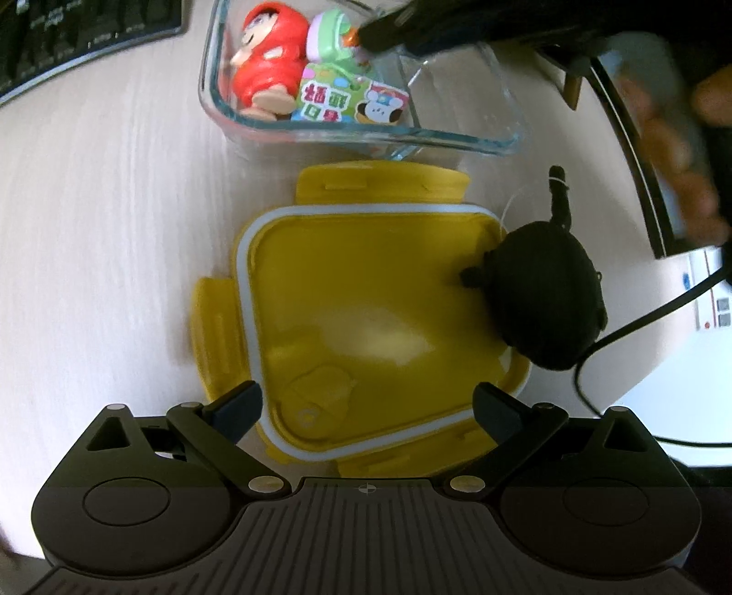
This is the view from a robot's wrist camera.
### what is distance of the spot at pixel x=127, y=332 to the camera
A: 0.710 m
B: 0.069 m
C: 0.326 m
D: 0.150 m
D: 0.150 m

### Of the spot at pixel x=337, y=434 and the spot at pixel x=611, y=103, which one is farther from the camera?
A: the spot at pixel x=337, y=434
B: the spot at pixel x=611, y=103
B: the spot at pixel x=611, y=103

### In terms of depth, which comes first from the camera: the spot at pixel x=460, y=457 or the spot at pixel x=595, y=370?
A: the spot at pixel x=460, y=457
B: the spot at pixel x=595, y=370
A: the spot at pixel x=460, y=457

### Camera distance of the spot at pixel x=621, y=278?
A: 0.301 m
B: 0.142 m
A: 0.301 m

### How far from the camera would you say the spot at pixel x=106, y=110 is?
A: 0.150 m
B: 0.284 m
A: 0.150 m

